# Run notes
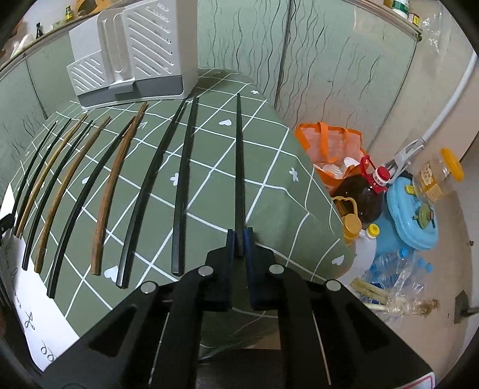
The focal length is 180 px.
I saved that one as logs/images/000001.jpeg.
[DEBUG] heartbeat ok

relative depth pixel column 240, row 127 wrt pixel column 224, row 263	12.0 cm
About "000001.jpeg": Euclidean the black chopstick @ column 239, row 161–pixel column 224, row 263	10.8 cm
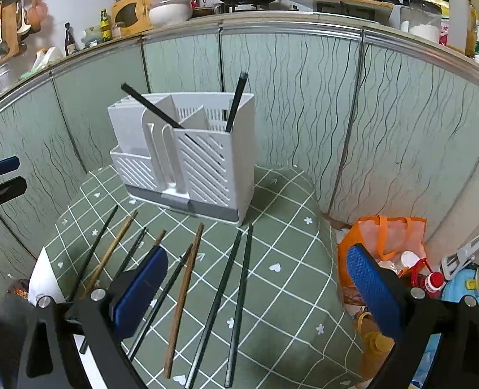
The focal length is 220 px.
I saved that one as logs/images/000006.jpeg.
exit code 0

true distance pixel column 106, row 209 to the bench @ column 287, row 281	36.7 cm
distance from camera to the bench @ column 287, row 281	27.8 cm
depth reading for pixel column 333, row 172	69.5 cm
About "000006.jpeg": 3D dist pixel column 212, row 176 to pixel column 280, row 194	15.3 cm
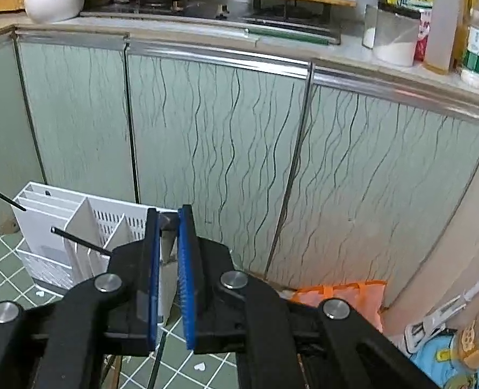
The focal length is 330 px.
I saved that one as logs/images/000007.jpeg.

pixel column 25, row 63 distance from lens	83.7 cm
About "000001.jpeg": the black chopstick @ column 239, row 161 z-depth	17.4 cm
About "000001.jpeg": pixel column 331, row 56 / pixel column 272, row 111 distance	44.4 cm
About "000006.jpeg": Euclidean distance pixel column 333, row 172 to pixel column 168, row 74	77.7 cm
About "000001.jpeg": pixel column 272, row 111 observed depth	23.5 cm
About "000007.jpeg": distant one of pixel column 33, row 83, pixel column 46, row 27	Pixel column 33, row 83
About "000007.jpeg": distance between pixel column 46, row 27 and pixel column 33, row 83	22.3 cm
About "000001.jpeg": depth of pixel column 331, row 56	41.2 cm
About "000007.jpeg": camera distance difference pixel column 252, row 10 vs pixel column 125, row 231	43.2 cm
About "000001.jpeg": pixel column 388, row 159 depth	47.4 cm
